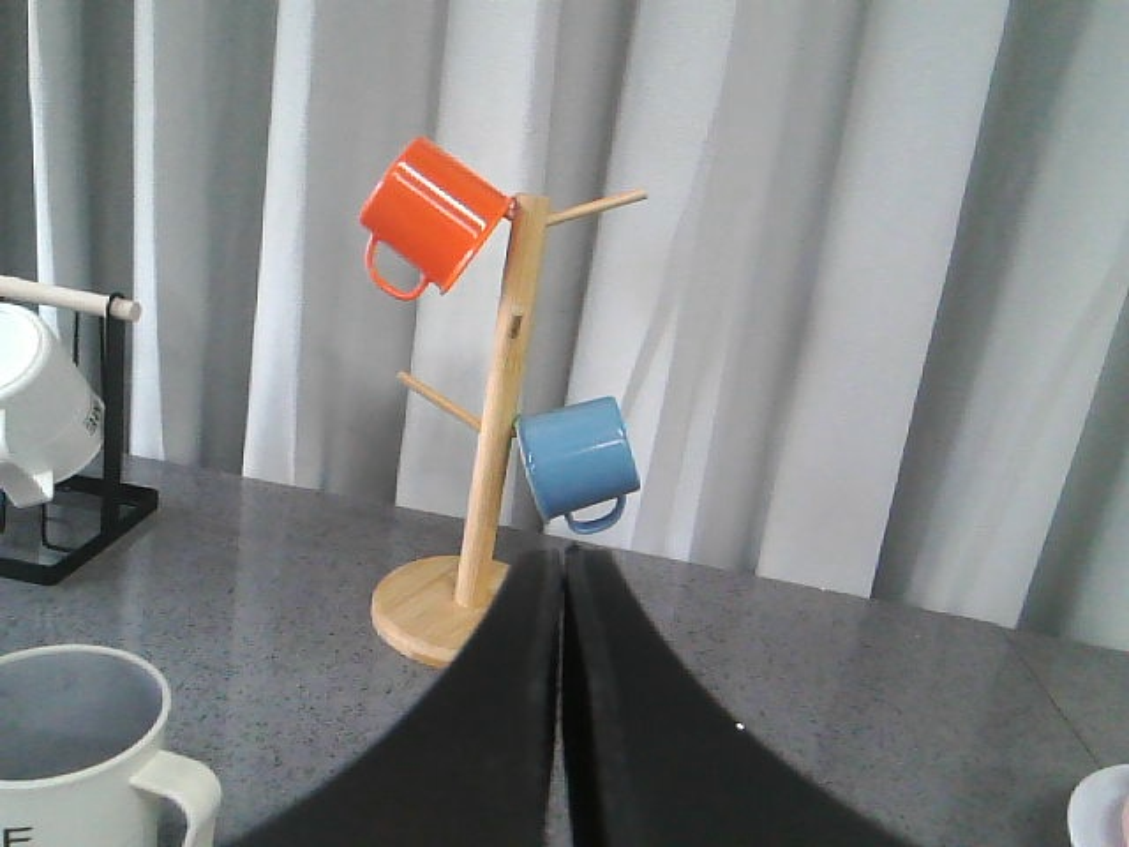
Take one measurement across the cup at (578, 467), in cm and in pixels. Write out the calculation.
True size ≈ 6.6 cm
Opposite edges: (529, 481), (630, 454)
Apparent size = √((630 - 529)² + (481 - 454)²) = 105 px
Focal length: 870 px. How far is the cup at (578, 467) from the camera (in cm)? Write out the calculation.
Distance from the camera = focal length · true size / apparent size = 870 · 6.6 / 105 = 54.7 cm
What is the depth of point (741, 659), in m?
0.61
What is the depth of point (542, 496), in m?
0.55
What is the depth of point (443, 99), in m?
0.66
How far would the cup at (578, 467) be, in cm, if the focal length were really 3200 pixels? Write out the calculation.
Distance from the camera = focal length · true size / apparent size = 3200 · 6.6 / 105 = 201.1 cm
